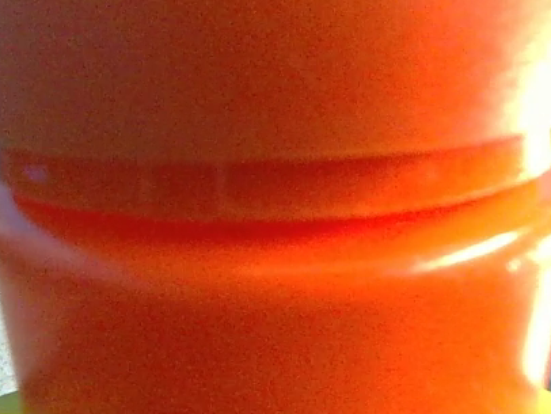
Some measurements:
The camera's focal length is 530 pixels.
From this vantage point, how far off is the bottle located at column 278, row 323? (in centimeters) 4.5 cm
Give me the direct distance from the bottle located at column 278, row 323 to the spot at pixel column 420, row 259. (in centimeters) 1.4 cm
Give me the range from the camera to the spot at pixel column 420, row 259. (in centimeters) 4.6 cm
